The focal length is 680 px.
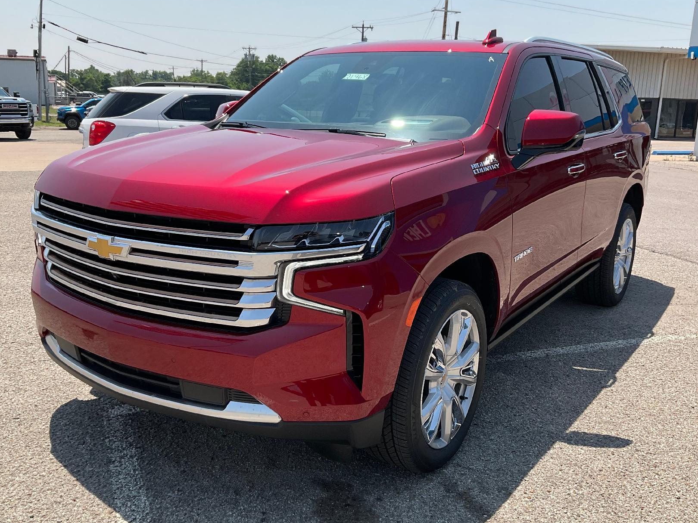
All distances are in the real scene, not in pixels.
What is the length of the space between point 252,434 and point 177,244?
790mm

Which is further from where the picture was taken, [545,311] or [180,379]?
[545,311]

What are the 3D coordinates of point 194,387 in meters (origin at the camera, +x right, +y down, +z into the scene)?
(-0.58, 0.48, 2.56)

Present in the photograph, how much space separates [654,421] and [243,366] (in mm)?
2489

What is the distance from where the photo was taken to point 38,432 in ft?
11.0

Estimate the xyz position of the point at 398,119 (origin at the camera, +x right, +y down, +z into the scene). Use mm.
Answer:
(266, -761, 3621)

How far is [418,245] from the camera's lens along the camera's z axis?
2700mm

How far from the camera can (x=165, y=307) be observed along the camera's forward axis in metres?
2.59

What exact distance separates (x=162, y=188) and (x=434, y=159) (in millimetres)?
1191

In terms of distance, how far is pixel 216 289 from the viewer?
248cm

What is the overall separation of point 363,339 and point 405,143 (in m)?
1.16

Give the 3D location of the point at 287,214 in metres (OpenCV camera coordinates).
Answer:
(-0.22, -0.17, 2.42)

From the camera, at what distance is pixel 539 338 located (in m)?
5.02

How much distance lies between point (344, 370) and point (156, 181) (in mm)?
1027

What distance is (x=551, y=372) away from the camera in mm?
4384

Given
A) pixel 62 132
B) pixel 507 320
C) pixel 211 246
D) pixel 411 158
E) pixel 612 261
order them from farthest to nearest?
pixel 62 132 → pixel 612 261 → pixel 507 320 → pixel 411 158 → pixel 211 246

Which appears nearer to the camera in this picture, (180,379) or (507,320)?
(180,379)

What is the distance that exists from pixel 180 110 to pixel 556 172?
7099 millimetres

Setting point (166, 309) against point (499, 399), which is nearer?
point (166, 309)

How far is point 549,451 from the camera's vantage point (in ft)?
11.1

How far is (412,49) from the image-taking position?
13.7 feet

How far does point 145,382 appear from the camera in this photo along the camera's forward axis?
2694 millimetres

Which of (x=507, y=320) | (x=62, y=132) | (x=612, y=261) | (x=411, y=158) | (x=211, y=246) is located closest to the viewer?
(x=211, y=246)
